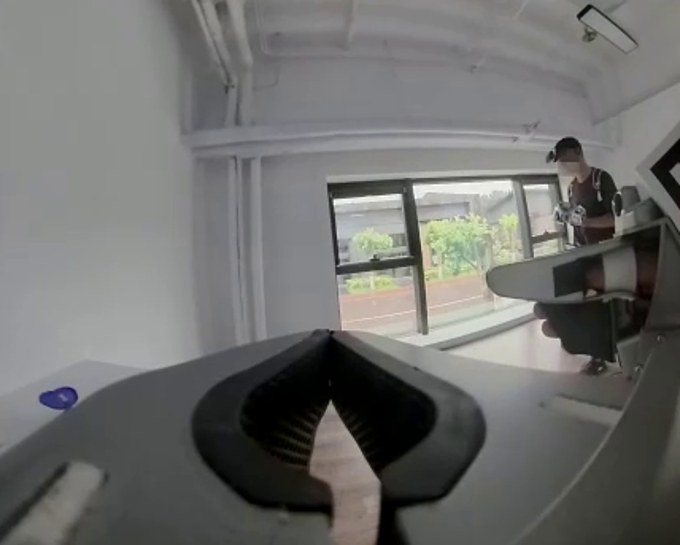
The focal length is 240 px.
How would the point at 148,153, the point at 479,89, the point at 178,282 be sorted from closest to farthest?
1. the point at 148,153
2. the point at 178,282
3. the point at 479,89

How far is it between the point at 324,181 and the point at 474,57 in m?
2.476

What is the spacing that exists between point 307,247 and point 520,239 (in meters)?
2.682

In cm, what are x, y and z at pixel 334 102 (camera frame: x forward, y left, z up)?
(177.5, 3.3, 150.1)

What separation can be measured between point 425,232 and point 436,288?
1.963ft

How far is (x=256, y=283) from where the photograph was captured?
5.944 ft

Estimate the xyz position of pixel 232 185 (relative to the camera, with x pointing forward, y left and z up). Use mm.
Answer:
(1711, 865, 677)

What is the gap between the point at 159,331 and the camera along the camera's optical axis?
1.164 metres

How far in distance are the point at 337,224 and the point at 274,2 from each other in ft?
7.146

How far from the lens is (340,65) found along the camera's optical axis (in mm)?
1754

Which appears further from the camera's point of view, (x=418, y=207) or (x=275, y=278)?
(x=418, y=207)

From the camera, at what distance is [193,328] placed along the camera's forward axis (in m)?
1.584

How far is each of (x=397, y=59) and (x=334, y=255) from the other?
2.168 m

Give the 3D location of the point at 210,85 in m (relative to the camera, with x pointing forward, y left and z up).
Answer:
(1.572, 1.205, 1.676)

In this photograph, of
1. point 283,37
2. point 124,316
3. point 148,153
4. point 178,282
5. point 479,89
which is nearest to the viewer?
point 124,316

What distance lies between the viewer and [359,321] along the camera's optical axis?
7.809ft

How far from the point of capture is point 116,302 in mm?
829

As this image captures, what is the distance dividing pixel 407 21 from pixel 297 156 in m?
1.820

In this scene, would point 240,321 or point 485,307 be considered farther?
point 485,307

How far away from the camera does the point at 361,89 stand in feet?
5.926

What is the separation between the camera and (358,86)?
5.899ft

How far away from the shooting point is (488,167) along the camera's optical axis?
7.625 ft

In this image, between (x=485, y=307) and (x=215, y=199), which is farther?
(x=485, y=307)
